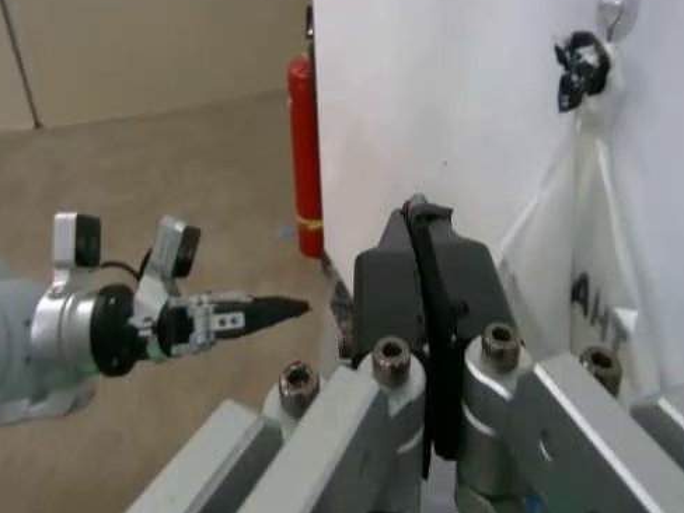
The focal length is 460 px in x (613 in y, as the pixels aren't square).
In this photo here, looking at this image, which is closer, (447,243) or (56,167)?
(447,243)

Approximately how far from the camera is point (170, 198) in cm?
164.7

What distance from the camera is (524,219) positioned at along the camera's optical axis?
1.536ft

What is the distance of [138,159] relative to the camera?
6.239 feet

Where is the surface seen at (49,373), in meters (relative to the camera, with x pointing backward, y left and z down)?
(-0.444, 0.274, 0.082)

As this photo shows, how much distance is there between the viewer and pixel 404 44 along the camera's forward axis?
2.281 ft

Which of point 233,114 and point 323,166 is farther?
point 233,114

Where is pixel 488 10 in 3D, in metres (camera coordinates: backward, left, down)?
(-0.514, -0.173, -0.216)

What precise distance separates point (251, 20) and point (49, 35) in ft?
2.889

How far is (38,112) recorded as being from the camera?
216.0 centimetres

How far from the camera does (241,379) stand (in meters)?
1.032

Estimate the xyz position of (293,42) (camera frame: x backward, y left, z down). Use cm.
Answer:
(-231.9, 24.3, -82.3)

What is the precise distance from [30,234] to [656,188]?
5.587 feet

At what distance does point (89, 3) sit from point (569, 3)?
7.159 feet

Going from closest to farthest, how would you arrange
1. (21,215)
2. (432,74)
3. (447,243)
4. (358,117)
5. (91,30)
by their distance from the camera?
(447,243) → (432,74) → (358,117) → (21,215) → (91,30)

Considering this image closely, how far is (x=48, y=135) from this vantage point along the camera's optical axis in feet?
6.965

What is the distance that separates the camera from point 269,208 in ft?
5.111

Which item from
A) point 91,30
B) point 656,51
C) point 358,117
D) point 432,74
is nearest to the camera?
point 656,51

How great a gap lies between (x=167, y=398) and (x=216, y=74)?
1587 millimetres

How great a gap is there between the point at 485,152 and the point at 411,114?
18.0cm

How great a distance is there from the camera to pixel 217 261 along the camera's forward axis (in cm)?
135.4

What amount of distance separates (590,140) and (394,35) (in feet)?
1.285

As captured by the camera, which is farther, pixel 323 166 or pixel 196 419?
pixel 323 166
